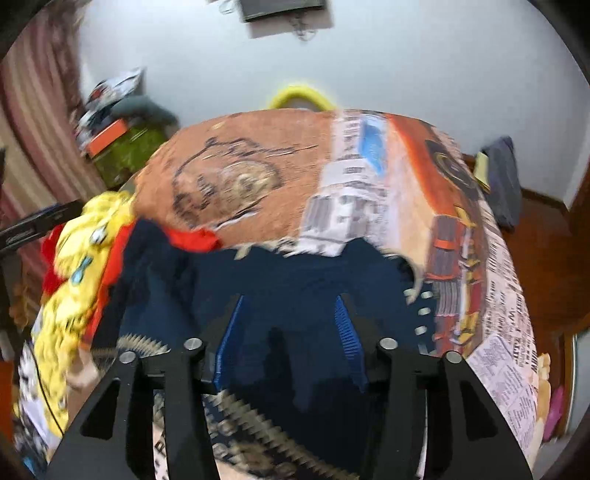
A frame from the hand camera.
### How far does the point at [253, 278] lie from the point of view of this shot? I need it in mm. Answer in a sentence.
The point at [253, 278] sits about 231 mm away.

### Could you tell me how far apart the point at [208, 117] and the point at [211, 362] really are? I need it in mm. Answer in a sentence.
It comes to 1509 mm.

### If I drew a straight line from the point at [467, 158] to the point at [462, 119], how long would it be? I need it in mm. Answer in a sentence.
I'd say 688 mm.

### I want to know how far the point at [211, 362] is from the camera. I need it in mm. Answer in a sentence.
It's about 69 mm away.

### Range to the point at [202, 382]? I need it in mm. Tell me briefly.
Somewhere near 62 mm.

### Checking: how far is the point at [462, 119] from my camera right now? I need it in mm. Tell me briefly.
About 793 mm from the camera.

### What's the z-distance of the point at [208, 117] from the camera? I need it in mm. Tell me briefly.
Somewhere near 1222 mm.

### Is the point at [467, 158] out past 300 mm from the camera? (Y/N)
Y.

